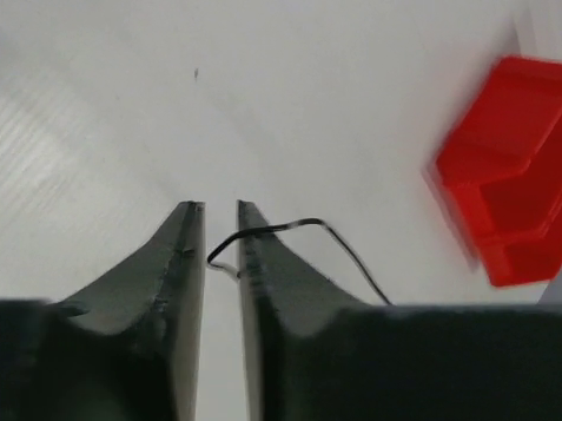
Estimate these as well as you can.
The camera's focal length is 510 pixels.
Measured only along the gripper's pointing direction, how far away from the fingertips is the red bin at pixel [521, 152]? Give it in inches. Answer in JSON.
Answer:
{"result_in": 8.5}
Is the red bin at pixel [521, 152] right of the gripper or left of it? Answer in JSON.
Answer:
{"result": "right"}
